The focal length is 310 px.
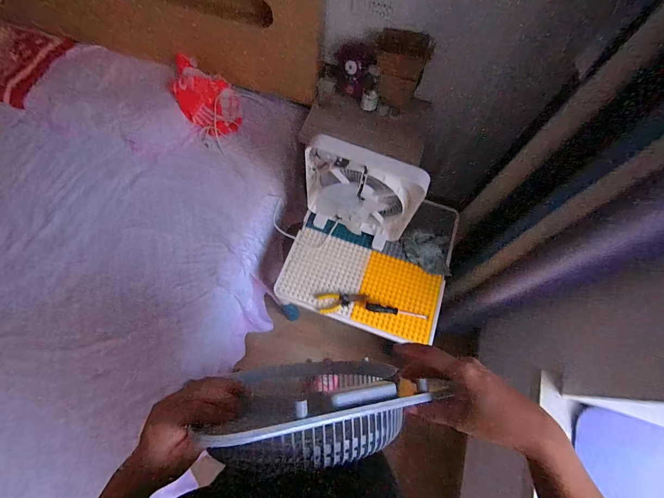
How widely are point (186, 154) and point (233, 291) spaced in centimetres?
58.5

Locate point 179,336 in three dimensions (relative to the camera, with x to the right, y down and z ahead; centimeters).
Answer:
(-46.6, 26.6, 93.6)

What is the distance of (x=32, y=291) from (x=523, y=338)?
4.910 ft

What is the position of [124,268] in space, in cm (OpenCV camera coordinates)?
(-69.1, 6.4, 102.3)

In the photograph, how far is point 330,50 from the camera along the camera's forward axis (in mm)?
1088

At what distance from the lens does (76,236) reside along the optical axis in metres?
1.046

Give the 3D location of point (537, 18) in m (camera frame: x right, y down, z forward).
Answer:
(0.511, -0.575, 0.766)

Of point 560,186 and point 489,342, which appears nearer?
point 560,186

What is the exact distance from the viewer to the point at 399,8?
0.975 meters

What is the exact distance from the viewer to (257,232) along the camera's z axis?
1.091 meters

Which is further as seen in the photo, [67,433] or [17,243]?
[17,243]

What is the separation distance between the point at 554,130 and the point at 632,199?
0.804 feet

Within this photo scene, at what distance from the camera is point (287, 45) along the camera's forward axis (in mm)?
1118

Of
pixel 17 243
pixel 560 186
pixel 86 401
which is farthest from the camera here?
pixel 17 243

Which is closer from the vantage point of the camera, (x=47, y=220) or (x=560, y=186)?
(x=560, y=186)

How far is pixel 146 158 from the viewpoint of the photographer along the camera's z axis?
1178 mm

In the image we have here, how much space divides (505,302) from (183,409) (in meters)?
0.936

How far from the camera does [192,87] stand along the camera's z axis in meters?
1.169

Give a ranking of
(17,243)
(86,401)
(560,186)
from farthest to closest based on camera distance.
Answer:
(17,243), (86,401), (560,186)

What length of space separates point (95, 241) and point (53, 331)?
11.94 inches

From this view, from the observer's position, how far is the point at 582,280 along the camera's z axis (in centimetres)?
76.6

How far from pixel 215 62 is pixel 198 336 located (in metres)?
1.010

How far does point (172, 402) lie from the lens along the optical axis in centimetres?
29.3
